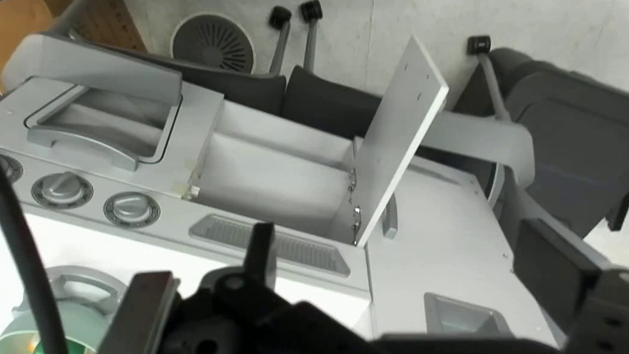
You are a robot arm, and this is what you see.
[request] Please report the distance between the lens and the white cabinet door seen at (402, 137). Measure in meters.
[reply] Roughly 0.527 meters
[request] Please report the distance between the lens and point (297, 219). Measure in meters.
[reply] Roughly 0.765 meters
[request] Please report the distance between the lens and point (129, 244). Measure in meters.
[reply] Roughly 0.455 meters
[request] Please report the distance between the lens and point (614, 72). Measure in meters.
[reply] Roughly 1.267 meters
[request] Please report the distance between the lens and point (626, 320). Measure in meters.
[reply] Roughly 0.090 meters
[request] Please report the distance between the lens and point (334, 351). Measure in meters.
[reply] Roughly 0.081 meters
